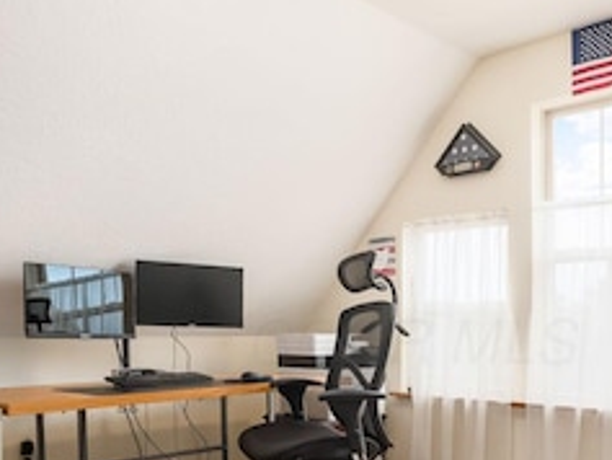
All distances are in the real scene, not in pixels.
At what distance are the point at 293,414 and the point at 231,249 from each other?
127 centimetres

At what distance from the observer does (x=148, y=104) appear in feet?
10.3

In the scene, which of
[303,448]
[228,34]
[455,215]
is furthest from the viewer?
[455,215]

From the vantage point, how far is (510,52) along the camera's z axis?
3.64 metres

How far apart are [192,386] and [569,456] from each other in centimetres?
175

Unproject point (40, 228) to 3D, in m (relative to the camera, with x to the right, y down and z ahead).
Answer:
(-1.14, 0.02, 3.35)

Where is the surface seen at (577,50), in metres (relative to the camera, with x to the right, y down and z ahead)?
(1.30, -0.84, 3.31)

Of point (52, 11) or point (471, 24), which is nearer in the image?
point (52, 11)

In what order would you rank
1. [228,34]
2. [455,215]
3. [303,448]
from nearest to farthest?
[303,448] < [228,34] < [455,215]

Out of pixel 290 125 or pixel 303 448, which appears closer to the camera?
pixel 303 448

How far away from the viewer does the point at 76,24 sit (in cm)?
278

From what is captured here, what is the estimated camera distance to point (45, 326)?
10.4 feet

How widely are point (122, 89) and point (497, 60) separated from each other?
1.86 meters

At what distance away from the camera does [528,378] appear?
3243 millimetres

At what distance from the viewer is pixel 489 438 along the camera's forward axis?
11.2 ft

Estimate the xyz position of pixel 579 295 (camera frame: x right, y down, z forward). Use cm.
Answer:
(128, 31, 309)

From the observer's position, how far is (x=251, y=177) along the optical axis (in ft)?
12.1

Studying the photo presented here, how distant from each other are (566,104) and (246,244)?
1841 mm

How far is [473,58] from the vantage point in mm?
3783

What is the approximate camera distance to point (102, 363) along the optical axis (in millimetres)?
3857

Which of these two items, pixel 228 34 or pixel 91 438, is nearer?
pixel 228 34

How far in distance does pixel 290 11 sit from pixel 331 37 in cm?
26

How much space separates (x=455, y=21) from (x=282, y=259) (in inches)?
64.4
